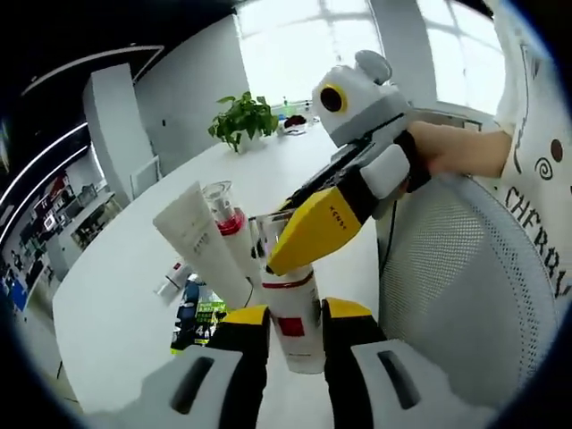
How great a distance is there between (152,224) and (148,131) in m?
3.366

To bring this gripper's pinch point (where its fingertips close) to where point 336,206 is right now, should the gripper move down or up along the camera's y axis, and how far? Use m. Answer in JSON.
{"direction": "up", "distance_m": 0.054}

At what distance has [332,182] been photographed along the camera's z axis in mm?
96

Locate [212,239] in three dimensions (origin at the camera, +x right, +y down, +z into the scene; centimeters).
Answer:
(-7.6, 2.5, 17.2)

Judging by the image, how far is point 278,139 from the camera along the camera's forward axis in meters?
1.066

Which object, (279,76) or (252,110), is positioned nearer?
(252,110)

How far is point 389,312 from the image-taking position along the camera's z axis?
205mm

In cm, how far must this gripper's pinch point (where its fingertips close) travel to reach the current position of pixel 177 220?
10.1

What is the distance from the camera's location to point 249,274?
0.758 feet

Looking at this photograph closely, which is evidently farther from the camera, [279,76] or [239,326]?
[279,76]

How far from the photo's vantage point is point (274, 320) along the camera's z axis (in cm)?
10.1

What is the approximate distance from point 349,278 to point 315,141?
0.775 meters

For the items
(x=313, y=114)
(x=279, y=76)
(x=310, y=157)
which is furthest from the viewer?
(x=279, y=76)

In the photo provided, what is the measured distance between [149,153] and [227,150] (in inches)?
88.15

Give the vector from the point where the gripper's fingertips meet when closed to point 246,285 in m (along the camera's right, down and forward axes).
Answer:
(-0.052, 0.039, 0.095)

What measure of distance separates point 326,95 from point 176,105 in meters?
3.268

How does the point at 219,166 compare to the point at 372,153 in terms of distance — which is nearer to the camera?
the point at 372,153

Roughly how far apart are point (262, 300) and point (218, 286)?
94 millimetres

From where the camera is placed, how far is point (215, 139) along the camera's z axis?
255.1cm

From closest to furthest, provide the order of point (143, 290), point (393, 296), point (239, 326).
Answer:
1. point (239, 326)
2. point (393, 296)
3. point (143, 290)

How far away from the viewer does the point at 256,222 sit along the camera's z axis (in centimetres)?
9.8

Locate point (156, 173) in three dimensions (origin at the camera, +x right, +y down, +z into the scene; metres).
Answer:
(-1.051, -0.314, 1.198)

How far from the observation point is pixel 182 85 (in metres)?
2.073

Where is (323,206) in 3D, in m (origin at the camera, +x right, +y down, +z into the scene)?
(0.015, -0.003, 0.085)

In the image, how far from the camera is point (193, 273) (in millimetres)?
315

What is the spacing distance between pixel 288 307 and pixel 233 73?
2.799m

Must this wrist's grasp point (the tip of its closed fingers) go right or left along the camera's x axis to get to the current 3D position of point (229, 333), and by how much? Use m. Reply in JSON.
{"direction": "left", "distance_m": 0.024}
